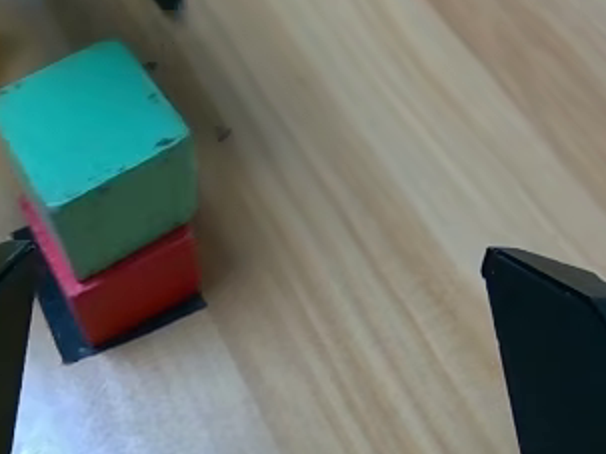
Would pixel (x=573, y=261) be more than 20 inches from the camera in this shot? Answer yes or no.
no
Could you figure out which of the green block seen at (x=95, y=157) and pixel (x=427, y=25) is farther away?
pixel (x=427, y=25)
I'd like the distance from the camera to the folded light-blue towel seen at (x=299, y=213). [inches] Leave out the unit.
not in view
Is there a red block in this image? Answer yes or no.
yes
